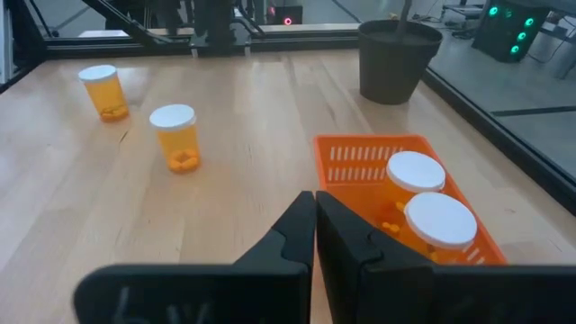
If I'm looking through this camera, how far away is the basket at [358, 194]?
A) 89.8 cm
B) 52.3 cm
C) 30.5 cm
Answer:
C
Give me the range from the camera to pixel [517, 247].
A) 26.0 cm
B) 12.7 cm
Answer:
A
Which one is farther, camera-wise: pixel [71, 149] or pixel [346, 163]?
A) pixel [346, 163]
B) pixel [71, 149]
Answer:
B
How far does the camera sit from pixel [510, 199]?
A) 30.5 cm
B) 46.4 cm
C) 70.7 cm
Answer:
A
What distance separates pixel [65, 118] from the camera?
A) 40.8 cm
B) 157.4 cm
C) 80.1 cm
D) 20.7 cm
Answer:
A
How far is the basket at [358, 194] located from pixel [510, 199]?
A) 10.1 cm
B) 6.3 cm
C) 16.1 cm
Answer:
C
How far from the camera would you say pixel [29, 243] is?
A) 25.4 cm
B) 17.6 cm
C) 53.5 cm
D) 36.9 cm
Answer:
A
